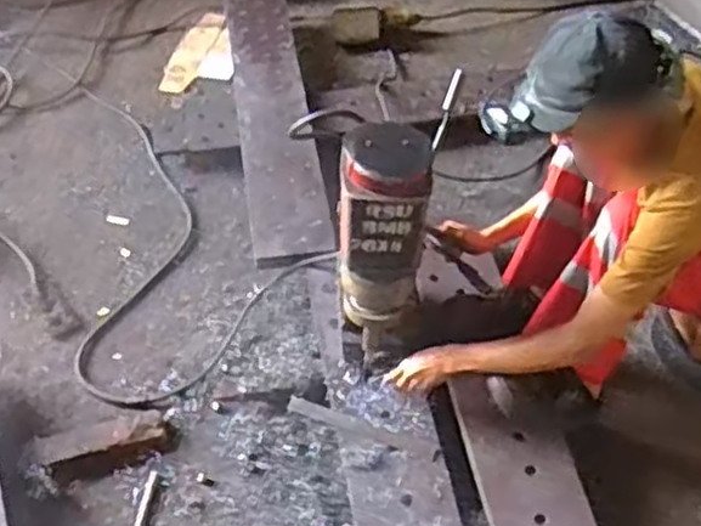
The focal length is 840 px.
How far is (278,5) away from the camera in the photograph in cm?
281.8

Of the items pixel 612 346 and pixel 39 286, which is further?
pixel 39 286

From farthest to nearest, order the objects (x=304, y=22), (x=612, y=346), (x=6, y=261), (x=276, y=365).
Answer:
1. (x=304, y=22)
2. (x=6, y=261)
3. (x=276, y=365)
4. (x=612, y=346)

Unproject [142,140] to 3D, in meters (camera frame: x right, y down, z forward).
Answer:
(-0.612, -0.360, 2.525)

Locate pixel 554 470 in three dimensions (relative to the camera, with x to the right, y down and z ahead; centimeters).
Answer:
(41.5, 42.2, 167.9)

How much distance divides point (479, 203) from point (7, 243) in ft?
4.120

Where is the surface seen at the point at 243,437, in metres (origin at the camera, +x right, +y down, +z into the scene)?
(-0.231, 0.380, 1.814)

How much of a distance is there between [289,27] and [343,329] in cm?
129.1

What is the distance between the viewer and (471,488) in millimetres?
1661

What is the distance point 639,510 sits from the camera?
166.6cm

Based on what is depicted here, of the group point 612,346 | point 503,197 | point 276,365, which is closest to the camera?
point 612,346

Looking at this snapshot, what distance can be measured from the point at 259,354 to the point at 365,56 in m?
1.343

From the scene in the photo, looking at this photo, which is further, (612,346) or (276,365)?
(276,365)

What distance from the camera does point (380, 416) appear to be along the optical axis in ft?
5.768

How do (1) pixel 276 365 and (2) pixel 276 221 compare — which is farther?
(2) pixel 276 221

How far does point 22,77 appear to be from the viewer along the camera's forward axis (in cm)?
267.5

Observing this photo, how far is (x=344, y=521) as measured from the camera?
5.479 ft

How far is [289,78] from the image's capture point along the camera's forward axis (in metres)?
2.537

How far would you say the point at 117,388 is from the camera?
1.914m

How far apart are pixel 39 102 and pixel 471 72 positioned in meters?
1.364

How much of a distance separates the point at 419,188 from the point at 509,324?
1.958 ft

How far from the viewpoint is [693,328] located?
1808mm

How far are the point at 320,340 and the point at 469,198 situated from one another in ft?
2.279
